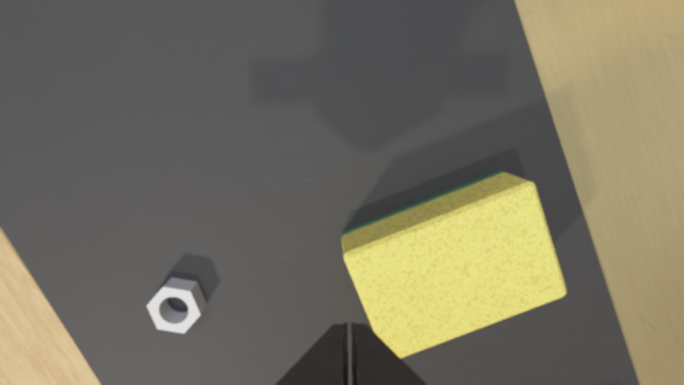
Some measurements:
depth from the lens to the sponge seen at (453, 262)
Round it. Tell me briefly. About 0.21 meters from the camera.
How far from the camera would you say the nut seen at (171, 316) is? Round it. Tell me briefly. About 0.25 meters from the camera.
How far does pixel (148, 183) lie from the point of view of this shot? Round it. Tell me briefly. Estimated at 0.24 meters.
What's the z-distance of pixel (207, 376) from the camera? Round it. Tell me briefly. About 0.26 meters.
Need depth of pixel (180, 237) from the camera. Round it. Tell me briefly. Approximately 0.24 meters.
